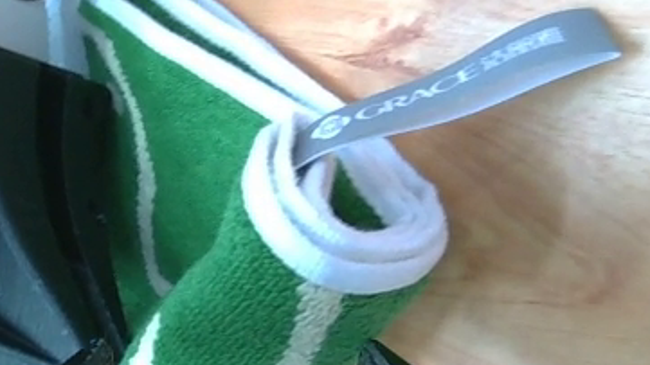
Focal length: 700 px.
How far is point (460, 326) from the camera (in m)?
0.160
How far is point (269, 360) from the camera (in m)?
0.147
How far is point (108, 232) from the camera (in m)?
0.236
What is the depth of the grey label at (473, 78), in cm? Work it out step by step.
Physical span ≈ 5.8 cm
Edges: (295, 147), (606, 27)
Span in the image = √((606 − 295)² + (147 − 27)²) = 333 px
Depth = focal length × physical span / span in the image = 700 × 5.8 / 333 = 12.2 cm
